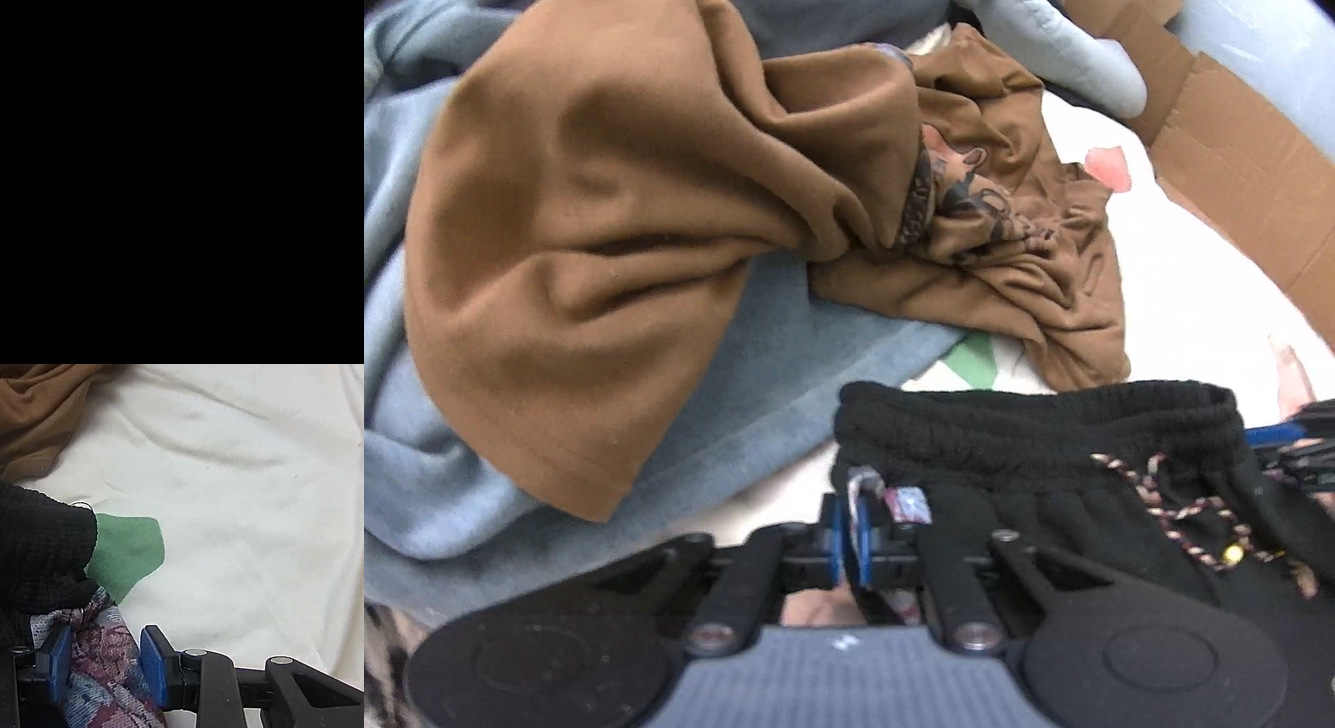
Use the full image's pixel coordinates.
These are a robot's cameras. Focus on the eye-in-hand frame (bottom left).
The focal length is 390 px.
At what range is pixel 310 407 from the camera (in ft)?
0.745

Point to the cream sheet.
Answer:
(276, 435)

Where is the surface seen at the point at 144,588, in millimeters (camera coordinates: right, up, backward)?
(-17, -20, -184)

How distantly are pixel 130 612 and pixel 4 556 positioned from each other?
66 mm

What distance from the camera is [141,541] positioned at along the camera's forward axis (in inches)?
7.72

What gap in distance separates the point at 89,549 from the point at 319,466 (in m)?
0.136

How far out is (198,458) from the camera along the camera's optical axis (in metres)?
0.220

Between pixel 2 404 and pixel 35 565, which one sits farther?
pixel 2 404

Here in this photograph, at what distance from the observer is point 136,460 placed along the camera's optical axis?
223 millimetres

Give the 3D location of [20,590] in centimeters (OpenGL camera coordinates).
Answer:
(-6.0, -1.7, -13.7)

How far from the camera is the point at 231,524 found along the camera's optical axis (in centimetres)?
19.8

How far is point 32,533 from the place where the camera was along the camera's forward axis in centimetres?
14.0

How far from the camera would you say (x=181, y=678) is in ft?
0.317

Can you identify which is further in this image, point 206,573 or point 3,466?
point 3,466

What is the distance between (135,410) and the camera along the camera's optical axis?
0.777 feet

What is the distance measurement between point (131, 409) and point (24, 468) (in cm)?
7.7

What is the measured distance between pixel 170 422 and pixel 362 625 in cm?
15.6

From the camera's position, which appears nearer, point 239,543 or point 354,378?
point 239,543
